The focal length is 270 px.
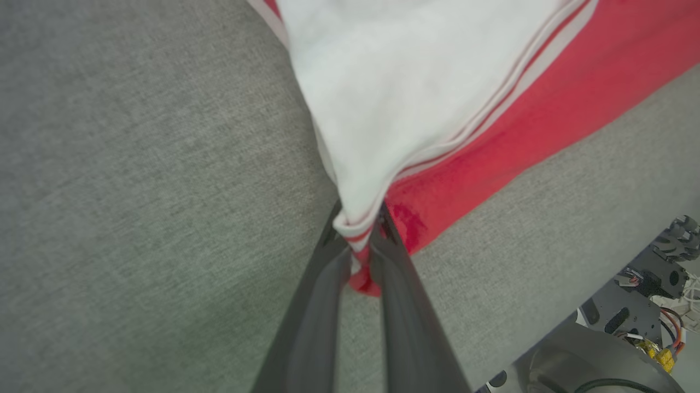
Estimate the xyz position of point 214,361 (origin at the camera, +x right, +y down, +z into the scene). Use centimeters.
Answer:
(-5.2, 6.6, 9.8)

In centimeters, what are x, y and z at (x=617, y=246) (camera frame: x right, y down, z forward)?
(15.3, 3.5, 14.6)

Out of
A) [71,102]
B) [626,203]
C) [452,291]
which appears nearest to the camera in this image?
[71,102]

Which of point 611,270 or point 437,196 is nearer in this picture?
point 437,196

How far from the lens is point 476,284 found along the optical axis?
0.123 metres

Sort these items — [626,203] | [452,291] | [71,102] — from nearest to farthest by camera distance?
[71,102] → [452,291] → [626,203]

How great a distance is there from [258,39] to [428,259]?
0.358ft

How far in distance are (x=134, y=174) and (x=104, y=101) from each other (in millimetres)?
26

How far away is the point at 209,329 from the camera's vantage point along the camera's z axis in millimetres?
96

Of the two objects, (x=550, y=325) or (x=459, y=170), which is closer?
(x=459, y=170)

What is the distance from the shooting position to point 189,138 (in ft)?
0.296

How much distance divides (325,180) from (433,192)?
4.4cm

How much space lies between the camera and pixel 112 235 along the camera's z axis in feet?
0.286

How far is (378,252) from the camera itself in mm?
77

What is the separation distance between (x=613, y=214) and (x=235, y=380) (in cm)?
20.3

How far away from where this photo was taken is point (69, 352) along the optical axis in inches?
3.39

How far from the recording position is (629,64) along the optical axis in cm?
12.1

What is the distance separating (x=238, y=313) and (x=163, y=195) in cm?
5.0

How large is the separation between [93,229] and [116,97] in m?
0.045

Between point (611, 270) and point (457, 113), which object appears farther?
point (611, 270)

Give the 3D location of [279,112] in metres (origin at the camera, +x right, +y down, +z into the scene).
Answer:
(-0.026, -0.027, 0.096)

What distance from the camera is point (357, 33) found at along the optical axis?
94 mm

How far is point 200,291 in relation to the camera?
9.4 cm
